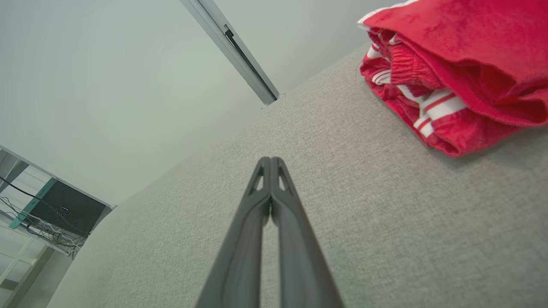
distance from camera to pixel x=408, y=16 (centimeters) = 15.3
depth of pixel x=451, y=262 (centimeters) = 11.7
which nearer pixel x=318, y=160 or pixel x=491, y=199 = pixel x=491, y=199
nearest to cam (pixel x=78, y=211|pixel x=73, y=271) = pixel x=73, y=271
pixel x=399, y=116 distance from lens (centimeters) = 20.0
